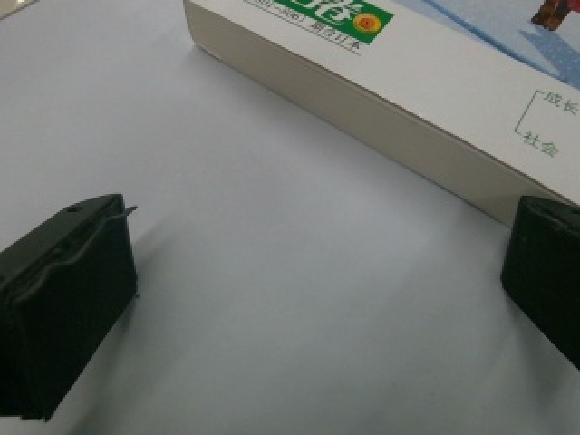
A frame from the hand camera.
closer one? pixel (240, 405) / pixel (457, 203)
A) pixel (240, 405)
B) pixel (457, 203)
Answer: A)
Quick one: depth of pixel (399, 183)?
A) 35 mm
B) 77 mm
C) 114 mm
D) 52 mm
Answer: C)
Please tell me the depth of pixel (319, 339) as seen from the camera.
A) 50 mm
B) 354 mm
C) 96 mm
D) 184 mm
Answer: C)
what is distance of pixel (376, 318) to the camera
A) 154 mm
B) 40 mm
C) 98 mm
D) 63 mm
Answer: C)
How far does the camera sit from pixel (435, 209)?
A) 72 mm
B) 111 mm
Answer: B)
I'd like the distance from the camera to pixel (426, 209).
A) 71 mm
B) 173 mm
C) 111 mm
Answer: C)
How far is pixel (457, 203) from pixel (376, 318)?
A) 24 mm
B) 41 mm
Answer: B)
